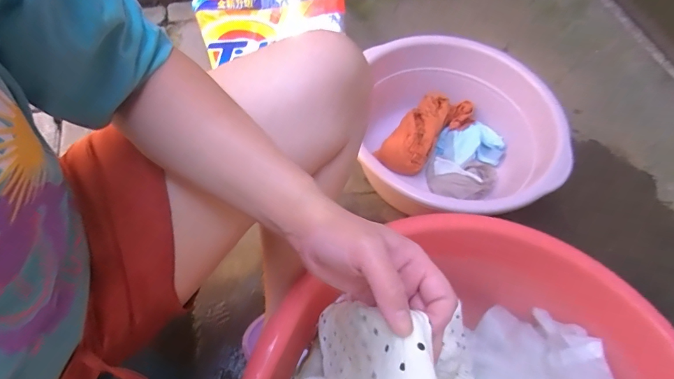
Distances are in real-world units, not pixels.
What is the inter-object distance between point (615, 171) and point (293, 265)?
2.474 ft

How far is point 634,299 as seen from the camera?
51.3 centimetres

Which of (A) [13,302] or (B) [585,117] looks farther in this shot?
(B) [585,117]

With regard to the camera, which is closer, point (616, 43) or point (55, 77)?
point (55, 77)

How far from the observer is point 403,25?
45.36 inches

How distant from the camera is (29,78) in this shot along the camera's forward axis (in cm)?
25.2

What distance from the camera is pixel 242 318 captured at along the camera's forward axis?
684 mm

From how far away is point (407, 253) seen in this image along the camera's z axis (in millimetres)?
286

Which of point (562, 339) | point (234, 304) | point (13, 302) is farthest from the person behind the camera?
point (234, 304)

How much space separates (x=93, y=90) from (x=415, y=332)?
0.947 ft

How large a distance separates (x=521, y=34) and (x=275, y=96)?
0.954 metres

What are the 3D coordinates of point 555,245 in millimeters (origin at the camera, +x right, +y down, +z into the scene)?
(304, 78, 550)

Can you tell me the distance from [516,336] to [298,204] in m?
0.438

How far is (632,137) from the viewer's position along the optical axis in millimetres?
915

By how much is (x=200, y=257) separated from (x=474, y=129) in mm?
653

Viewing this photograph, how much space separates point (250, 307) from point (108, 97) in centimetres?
47.3

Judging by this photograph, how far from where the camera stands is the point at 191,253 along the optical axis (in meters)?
0.436

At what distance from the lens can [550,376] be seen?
52.4 centimetres

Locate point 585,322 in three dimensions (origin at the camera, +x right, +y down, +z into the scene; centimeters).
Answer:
(35.3, 18.9, 56.1)

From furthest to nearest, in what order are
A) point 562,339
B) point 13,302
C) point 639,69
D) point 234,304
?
point 639,69 → point 234,304 → point 562,339 → point 13,302

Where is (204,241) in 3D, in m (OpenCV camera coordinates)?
(-0.144, 0.057, 0.426)

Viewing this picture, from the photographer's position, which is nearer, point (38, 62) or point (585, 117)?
point (38, 62)

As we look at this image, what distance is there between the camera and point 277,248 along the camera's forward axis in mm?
562
